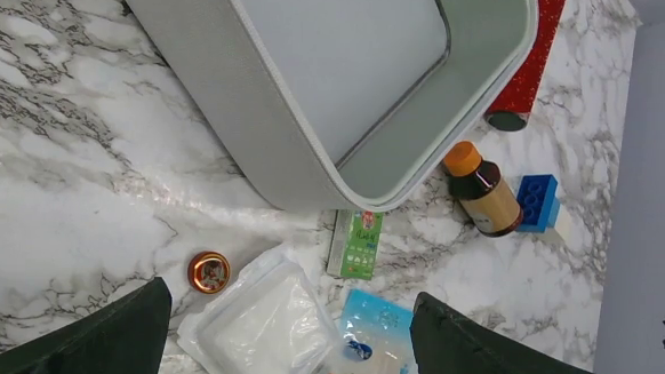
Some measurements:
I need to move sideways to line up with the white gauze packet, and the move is 2.0 cm to the left.
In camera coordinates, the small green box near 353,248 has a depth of 33.2 cm.
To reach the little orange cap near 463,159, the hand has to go right.
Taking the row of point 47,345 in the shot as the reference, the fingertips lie above it.
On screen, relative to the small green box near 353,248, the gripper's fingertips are lower.
